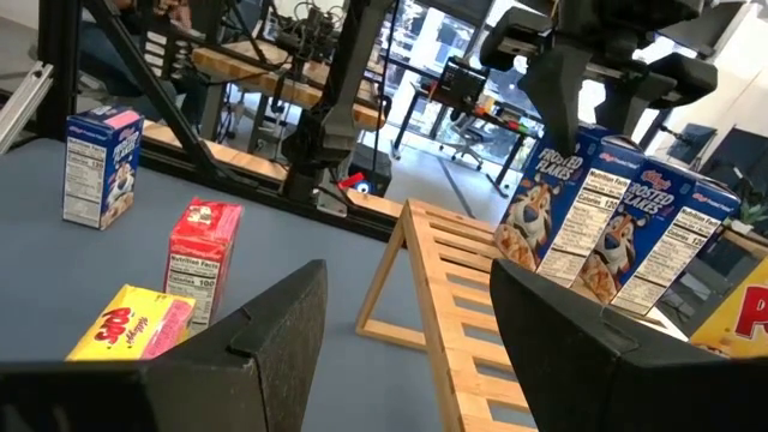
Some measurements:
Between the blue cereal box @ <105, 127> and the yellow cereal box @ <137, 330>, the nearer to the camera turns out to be the yellow cereal box.
